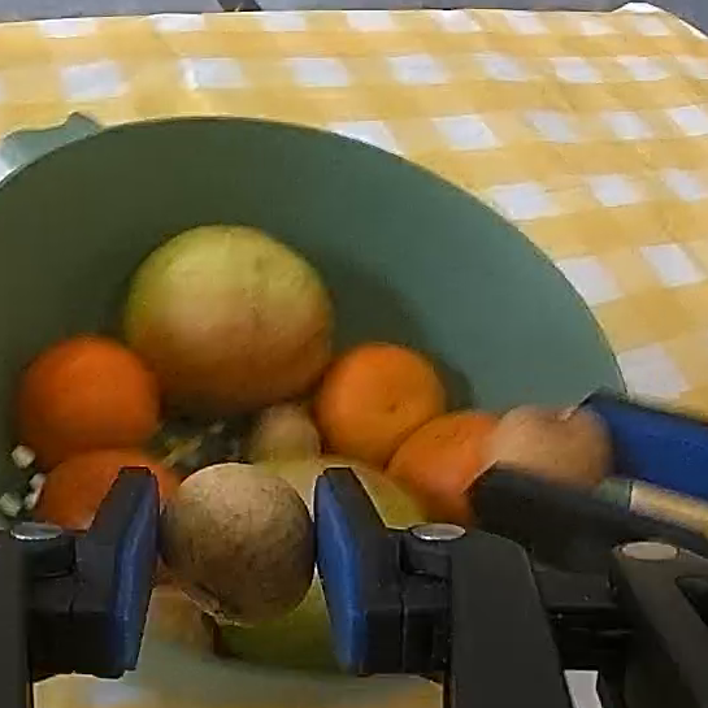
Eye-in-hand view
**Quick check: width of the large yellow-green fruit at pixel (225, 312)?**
Close to 6.7 cm.

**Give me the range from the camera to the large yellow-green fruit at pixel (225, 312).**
I'd say 29.7 cm.

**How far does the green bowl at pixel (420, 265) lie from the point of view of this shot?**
Roughly 33.7 cm from the viewpoint.

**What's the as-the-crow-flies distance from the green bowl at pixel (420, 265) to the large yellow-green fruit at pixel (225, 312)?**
7.9 cm or so.

